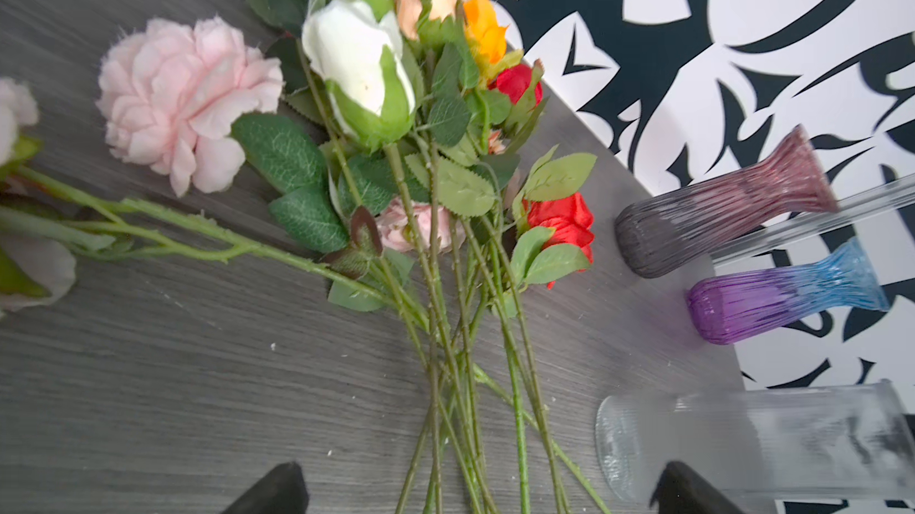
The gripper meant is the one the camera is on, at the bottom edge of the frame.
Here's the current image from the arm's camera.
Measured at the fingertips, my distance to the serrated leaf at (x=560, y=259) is 231 mm.
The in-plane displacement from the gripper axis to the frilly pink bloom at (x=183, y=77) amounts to 113 mm left and 87 mm up.
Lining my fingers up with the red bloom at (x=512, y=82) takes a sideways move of 37 mm right.
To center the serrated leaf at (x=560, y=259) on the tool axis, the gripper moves 73 mm right and 39 mm down.
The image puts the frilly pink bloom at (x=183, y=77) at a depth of 146 mm.
